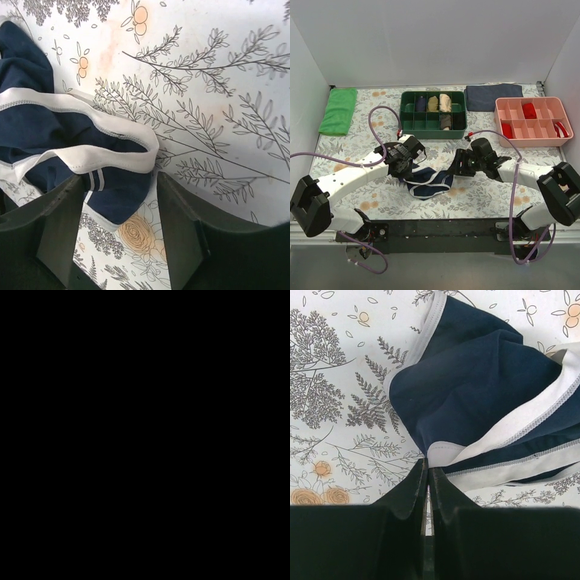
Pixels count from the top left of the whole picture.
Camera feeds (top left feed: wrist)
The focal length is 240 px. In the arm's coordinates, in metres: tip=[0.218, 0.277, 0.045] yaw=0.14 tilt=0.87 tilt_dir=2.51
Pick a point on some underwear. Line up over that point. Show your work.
Underwear: pixel (19, 130)
Where the gripper would land: (123, 176)
Offset right in the picture ≈ -0.070 m
Offset up in the picture ≈ 0.024 m
Picture right, in the arm's axes = (cos(yaw), sin(yaw)) = (cos(0.14), sin(0.14)) = (0.990, 0.140)
Picture up, in the arm's axes = (-sin(yaw), cos(yaw)) = (-0.140, 0.990)
Move = offset right × picture right + offset up × picture up = -0.070 × (0.990, 0.140) + 0.024 × (-0.140, 0.990) = (-0.073, 0.014) m
Goal = tip + move = (0.218, 0.277) + (-0.073, 0.014) = (0.145, 0.291) m
Length of the move = √((-0.073)² + 0.014²) = 0.074 m
Lined up to begin with (within 0.02 m)? 0.074 ≥ 0.02, so no
